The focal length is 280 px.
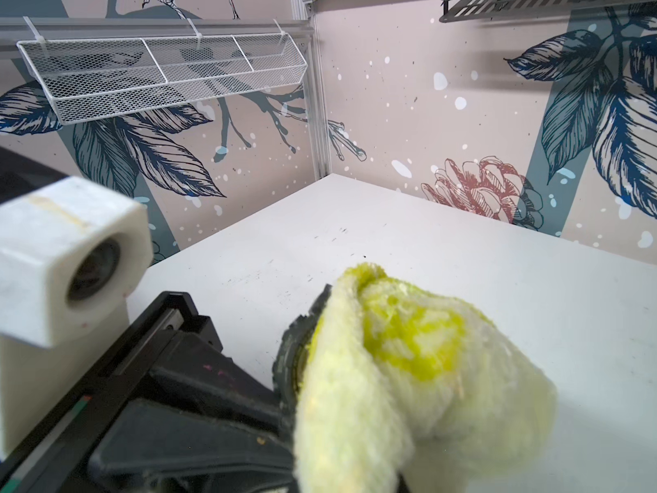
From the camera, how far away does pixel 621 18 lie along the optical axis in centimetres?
36.1

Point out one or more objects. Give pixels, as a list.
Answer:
- dial [297,363]

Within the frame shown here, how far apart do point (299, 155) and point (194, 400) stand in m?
0.778

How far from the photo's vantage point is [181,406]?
12.0 cm

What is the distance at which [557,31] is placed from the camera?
0.411 m

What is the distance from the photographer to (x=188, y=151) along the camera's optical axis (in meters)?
0.616

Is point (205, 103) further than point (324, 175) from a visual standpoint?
No

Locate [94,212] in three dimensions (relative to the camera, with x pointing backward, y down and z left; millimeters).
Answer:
(-75, -8, 60)

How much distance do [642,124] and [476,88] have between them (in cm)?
26.1

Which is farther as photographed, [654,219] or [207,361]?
[654,219]

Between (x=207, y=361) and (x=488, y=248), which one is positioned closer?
(x=207, y=361)

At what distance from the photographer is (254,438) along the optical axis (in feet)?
0.242

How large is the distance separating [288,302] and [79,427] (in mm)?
353

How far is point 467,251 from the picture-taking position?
495mm

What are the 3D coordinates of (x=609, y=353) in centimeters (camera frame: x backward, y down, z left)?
(-31.5, 12.3, -34.7)

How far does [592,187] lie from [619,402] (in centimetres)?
35.3

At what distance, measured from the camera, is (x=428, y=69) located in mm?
567

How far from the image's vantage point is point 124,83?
465mm
